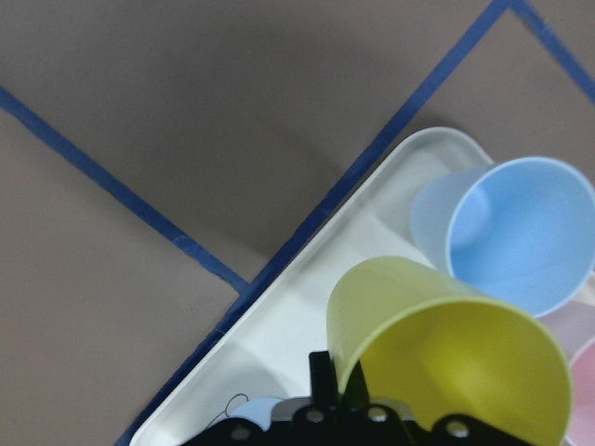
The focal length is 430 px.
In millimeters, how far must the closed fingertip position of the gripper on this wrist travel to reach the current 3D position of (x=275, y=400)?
140

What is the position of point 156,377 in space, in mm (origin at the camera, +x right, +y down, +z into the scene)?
(-93, 100, 280)

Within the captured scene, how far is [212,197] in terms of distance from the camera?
0.871 ft

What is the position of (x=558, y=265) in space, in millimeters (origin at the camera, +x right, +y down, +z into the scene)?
(129, 20, 215)

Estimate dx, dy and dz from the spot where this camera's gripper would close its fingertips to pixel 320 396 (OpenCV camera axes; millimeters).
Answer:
(-7, -7, -34)

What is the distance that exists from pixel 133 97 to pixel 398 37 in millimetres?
161

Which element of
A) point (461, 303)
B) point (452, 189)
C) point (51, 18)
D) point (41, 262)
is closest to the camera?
point (461, 303)

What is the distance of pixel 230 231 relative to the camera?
10.63 inches

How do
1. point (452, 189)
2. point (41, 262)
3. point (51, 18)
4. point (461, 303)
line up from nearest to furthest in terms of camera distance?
point (461, 303), point (452, 189), point (51, 18), point (41, 262)

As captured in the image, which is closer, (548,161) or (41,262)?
(548,161)

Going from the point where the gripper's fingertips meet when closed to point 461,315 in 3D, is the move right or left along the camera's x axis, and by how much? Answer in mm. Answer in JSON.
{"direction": "right", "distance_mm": 59}

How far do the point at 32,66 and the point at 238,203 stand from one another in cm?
13.9

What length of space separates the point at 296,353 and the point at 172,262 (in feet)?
0.327

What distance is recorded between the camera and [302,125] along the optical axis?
264 millimetres

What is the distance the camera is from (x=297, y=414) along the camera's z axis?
0.114 m

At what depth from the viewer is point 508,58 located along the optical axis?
26.9 centimetres

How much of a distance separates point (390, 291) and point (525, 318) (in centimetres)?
4.6

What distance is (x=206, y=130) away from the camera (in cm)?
25.9

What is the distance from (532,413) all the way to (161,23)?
0.261 metres

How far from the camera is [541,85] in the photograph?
0.274 metres

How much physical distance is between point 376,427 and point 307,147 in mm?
187

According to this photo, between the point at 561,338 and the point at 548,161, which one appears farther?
the point at 561,338

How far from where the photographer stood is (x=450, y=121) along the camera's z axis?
0.893 feet

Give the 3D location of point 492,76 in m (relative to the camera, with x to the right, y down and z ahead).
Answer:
(0.120, -0.093, 0.270)

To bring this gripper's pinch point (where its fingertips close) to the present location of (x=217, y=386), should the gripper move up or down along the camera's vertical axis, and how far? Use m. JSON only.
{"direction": "down", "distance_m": 0.049}

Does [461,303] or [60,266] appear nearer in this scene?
[461,303]

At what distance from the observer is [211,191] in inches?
10.43
